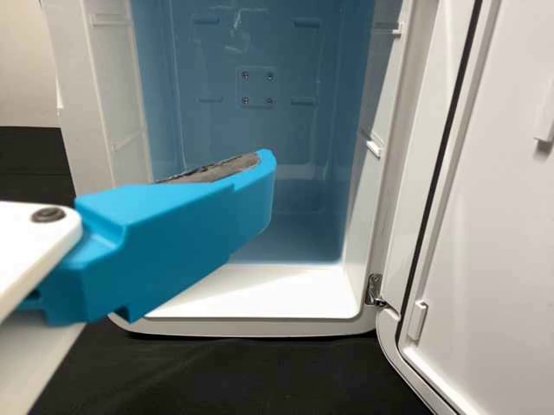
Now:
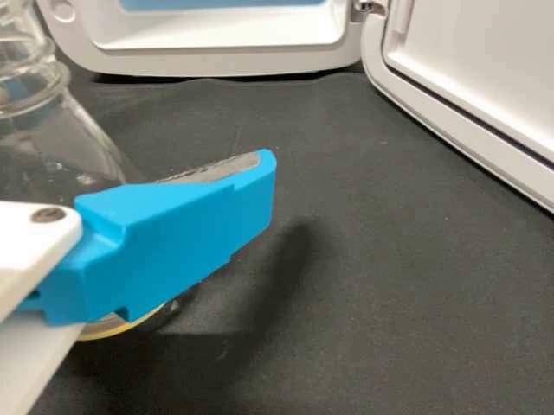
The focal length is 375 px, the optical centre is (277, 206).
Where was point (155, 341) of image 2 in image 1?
out of view
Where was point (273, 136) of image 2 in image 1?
out of view
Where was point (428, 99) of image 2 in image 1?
[448, 410]
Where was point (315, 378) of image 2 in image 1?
out of view
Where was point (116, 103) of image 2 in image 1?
[148, 372]
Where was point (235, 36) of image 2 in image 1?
[261, 302]
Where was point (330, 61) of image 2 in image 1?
[347, 328]
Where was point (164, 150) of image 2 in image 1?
out of view
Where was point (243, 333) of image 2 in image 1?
out of view
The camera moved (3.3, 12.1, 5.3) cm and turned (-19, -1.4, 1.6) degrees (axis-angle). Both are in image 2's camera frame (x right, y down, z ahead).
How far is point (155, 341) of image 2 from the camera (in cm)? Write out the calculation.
Match in image 1: out of view, so can't triangulate
Depth by eye ≈ 16.5 cm
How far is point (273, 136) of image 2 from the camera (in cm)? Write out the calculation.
Match in image 1: out of view, so can't triangulate
Depth by eye ≈ 28.0 cm
